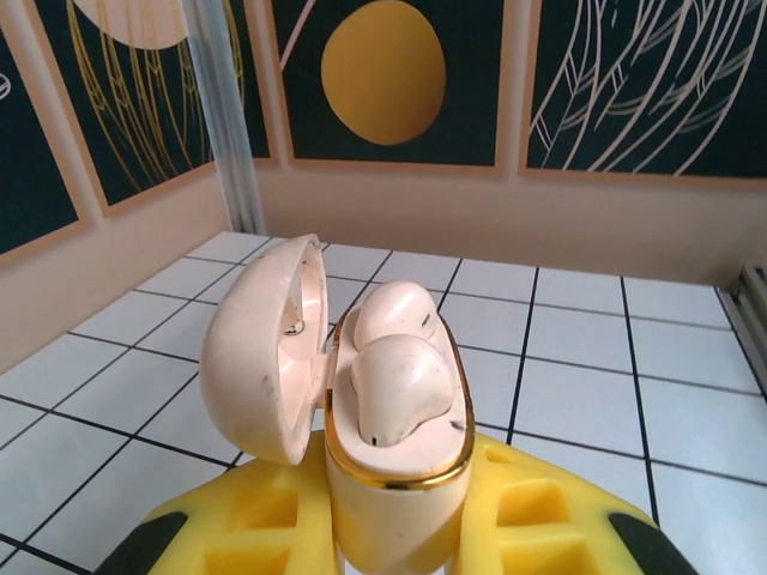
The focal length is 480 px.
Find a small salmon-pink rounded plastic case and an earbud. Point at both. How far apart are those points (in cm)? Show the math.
Small salmon-pink rounded plastic case: at (267, 371), depth ~ 6.0 cm
Earbud: at (400, 376), depth ~ 6.5 cm
Gap in the image plane ~ 1.7 cm
Depth gap = 6.5 - 6.0 = 0.5 cm
Total distance = sqrt(gap in the image plane**2 + depth gap**2) = sqrt(1.7**2 + 0.5**2) = 1.8 cm
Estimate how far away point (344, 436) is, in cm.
6.6
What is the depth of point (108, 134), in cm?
56.4
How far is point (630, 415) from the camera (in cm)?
39.1
